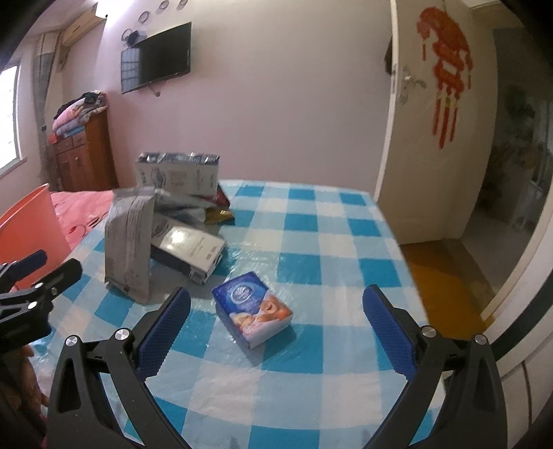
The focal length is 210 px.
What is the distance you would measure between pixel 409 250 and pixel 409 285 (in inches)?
50.09

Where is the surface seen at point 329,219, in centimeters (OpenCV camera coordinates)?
(9.2, -1.7, 37.9)

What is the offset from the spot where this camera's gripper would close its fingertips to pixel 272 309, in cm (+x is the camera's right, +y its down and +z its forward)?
(-0.7, 4.2, 6.6)

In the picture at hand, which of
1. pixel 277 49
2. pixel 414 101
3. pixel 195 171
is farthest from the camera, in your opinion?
pixel 277 49

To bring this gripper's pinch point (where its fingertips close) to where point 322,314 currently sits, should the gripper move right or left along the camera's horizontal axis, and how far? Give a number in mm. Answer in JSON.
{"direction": "right", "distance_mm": 48}

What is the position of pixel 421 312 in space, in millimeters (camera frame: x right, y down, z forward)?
(179, 105, 207)

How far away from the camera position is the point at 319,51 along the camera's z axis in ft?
3.181

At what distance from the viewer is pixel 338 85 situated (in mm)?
1088

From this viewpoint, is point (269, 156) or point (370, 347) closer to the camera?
point (370, 347)

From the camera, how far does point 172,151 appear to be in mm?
1504

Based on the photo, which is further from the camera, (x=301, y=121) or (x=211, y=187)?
(x=301, y=121)

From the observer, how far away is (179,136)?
56.39 inches

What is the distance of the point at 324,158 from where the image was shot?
138.6 cm

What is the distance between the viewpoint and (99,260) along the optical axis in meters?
0.261

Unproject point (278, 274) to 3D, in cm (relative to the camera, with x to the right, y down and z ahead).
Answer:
(0.0, 5.8, 26.9)

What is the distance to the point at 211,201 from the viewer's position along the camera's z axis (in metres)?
0.341

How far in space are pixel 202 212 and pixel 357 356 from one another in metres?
0.280

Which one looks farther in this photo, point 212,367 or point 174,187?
point 174,187

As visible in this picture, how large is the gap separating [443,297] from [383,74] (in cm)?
143.3

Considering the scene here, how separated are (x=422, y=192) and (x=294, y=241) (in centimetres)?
113.5

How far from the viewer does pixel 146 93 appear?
48.49 inches

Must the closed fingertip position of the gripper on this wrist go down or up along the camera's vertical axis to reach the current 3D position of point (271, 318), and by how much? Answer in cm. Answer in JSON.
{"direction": "down", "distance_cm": 4.8}

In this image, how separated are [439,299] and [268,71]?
5.761ft

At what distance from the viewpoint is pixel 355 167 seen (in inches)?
54.54

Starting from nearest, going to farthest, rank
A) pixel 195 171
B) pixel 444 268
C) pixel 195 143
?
pixel 195 171 → pixel 444 268 → pixel 195 143

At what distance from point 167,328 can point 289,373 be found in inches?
5.34

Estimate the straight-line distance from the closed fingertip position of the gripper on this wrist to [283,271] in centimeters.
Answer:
14.5
